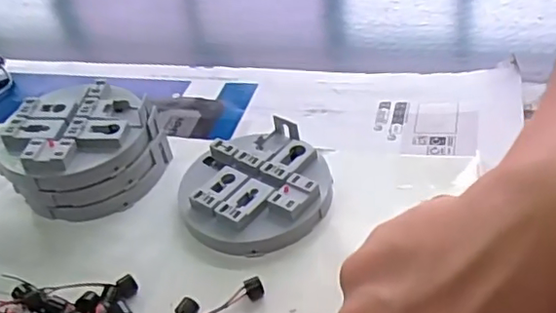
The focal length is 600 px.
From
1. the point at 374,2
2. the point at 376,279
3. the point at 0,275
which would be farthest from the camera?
the point at 374,2

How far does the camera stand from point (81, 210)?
0.426 meters

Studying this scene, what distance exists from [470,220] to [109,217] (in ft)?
0.971

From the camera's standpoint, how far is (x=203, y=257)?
39.0cm

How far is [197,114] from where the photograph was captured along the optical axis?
514mm

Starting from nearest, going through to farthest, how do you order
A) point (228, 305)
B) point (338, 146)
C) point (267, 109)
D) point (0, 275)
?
point (228, 305) < point (0, 275) < point (338, 146) < point (267, 109)

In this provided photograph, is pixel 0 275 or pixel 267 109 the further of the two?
pixel 267 109

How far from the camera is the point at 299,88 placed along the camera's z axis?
0.518 m

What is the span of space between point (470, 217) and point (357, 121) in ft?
0.909

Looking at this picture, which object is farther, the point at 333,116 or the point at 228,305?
the point at 333,116

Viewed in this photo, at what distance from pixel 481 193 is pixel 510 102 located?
0.270 meters

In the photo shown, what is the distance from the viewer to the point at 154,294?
37.0 centimetres

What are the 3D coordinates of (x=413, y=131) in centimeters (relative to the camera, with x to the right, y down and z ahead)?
(10.3, -1.9, 44.8)

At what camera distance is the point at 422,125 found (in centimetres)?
45.1

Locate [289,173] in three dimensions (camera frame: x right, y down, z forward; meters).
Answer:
(0.008, 0.011, 0.403)

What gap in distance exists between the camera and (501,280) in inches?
7.19

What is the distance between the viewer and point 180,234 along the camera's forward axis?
0.404 meters

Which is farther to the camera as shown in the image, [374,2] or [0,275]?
[374,2]

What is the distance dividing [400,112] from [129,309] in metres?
0.246

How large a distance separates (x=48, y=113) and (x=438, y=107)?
0.965 feet

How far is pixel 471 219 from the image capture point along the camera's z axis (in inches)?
7.79

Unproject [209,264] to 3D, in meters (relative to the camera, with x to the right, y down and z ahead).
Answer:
(-0.043, 0.069, 0.385)

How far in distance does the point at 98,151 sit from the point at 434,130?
24.2 cm
